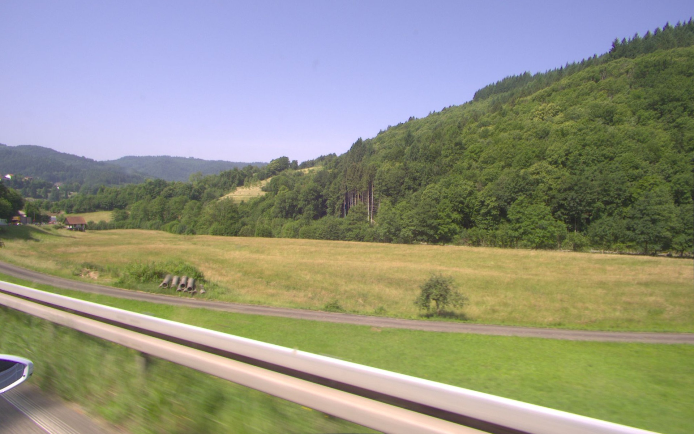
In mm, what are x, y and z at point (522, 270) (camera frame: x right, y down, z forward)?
(32772, 8422, 66481)

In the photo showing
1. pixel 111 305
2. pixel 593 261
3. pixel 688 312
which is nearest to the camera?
pixel 111 305

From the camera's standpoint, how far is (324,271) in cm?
6112

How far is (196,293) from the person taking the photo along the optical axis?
39.3 metres

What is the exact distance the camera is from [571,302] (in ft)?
140

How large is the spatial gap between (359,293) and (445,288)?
1630 centimetres

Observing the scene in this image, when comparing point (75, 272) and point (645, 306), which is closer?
point (645, 306)

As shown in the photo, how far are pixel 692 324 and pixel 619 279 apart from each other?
781 inches

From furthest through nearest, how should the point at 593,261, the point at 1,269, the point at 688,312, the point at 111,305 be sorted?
the point at 593,261, the point at 1,269, the point at 688,312, the point at 111,305

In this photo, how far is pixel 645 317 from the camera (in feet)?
125

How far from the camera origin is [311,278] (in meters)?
57.4

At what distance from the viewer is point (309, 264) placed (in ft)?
219

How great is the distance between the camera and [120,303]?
33947 millimetres

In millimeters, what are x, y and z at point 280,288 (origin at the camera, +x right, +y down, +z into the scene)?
(-9818, 9086, 52121)

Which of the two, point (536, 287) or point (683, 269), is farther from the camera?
point (683, 269)

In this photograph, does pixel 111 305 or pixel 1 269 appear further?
pixel 1 269

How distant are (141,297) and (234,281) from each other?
18841 mm

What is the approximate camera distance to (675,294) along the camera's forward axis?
45.3 metres

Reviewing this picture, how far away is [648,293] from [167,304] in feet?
188

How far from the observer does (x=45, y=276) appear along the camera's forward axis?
1664 inches

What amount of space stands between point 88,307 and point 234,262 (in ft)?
140

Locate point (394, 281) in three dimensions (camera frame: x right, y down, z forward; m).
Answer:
(7.05, 8.29, 52.66)

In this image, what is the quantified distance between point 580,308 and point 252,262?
178 ft
